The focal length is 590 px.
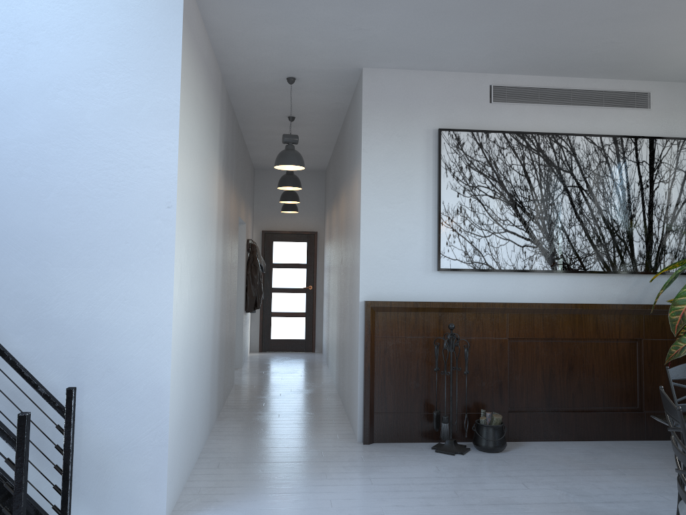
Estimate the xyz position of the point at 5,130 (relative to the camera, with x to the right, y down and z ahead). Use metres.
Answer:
(-1.98, -0.61, 3.48)

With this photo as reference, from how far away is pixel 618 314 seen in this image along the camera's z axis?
538cm

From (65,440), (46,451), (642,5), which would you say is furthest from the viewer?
(642,5)

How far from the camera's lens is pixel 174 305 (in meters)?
3.55

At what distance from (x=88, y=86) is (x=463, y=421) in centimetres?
397

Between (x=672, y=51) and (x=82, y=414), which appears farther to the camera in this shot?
(x=672, y=51)

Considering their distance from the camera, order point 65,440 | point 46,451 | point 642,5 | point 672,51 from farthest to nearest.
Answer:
point 672,51, point 642,5, point 46,451, point 65,440

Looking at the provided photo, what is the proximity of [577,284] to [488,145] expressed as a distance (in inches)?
59.1

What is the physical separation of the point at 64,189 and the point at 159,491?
1.85 meters

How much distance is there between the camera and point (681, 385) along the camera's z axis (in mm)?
3620

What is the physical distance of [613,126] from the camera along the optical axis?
5.53 m

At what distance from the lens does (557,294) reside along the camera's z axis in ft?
17.7

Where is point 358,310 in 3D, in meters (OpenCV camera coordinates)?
(0.13, 0.68, 5.30)

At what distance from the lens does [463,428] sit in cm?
520

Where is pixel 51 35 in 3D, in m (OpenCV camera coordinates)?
(-1.73, -1.18, 3.54)

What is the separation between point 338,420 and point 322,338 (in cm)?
485

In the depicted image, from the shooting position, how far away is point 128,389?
345cm

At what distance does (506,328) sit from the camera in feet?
17.3

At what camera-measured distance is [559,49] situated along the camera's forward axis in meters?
4.84

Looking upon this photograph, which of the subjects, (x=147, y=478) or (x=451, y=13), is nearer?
(x=147, y=478)

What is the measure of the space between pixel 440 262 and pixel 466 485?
188cm

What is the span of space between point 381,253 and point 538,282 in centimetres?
146
